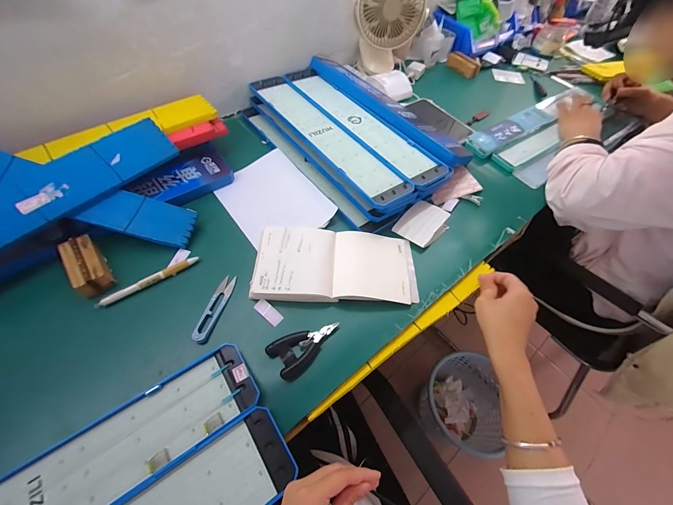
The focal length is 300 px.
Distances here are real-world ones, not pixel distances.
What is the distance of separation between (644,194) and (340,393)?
21.70 inches

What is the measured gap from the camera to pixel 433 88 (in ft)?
3.11

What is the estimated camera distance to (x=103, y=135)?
486 millimetres

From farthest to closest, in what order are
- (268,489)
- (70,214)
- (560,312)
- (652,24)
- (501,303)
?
(560,312) > (652,24) > (70,214) > (501,303) > (268,489)

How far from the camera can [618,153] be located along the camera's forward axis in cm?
48.7

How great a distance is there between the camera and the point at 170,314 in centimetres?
49.6

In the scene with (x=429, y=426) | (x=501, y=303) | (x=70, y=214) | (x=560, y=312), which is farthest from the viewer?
(x=429, y=426)

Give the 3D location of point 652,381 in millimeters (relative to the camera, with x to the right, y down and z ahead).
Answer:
(679, 277, 641)

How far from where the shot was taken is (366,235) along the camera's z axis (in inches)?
19.62

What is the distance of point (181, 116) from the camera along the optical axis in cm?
54.3

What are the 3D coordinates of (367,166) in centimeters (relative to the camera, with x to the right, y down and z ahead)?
(5.6, -15.5, 53.4)

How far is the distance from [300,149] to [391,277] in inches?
12.93

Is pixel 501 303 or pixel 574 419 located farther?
pixel 574 419

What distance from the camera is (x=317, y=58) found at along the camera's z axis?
2.354 feet

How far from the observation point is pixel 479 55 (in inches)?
34.70

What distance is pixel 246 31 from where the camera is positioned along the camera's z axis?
0.60 metres

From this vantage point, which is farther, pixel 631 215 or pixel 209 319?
pixel 631 215

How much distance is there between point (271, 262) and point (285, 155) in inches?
9.98

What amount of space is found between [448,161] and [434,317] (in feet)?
0.98

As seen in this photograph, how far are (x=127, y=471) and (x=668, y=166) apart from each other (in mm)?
811

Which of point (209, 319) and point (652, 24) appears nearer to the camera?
point (209, 319)

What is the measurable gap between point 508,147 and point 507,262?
0.33m

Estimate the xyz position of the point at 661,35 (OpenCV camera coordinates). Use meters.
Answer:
(0.611, -0.408, 0.559)
